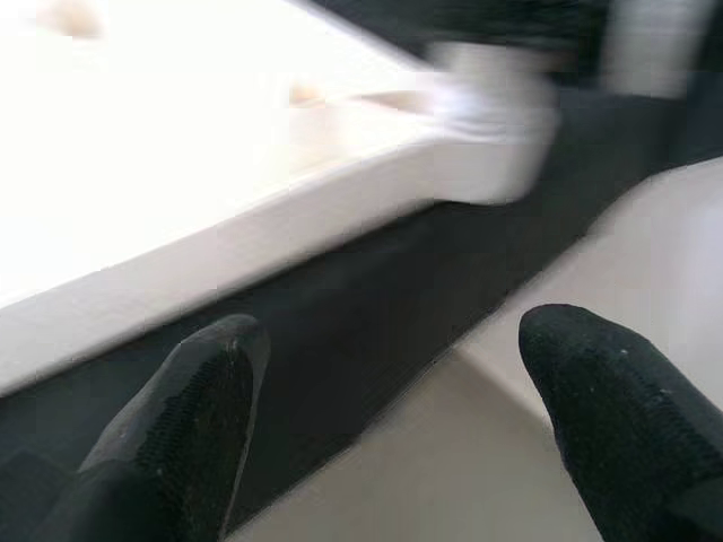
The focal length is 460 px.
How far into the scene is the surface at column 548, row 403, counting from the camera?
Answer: roughly 9.0 centimetres
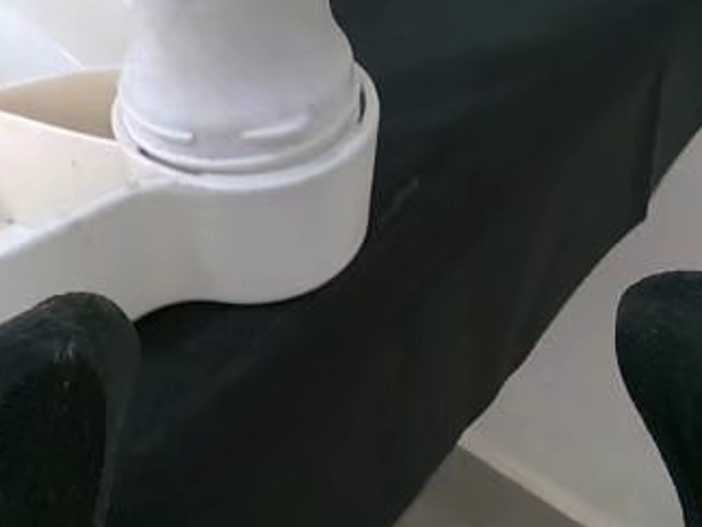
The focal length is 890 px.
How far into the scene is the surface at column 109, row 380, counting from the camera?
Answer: roughly 9.0 centimetres
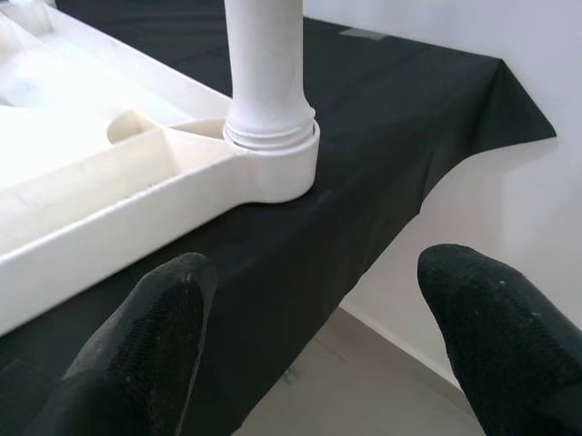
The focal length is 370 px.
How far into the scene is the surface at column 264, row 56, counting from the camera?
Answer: roughly 21.3 centimetres
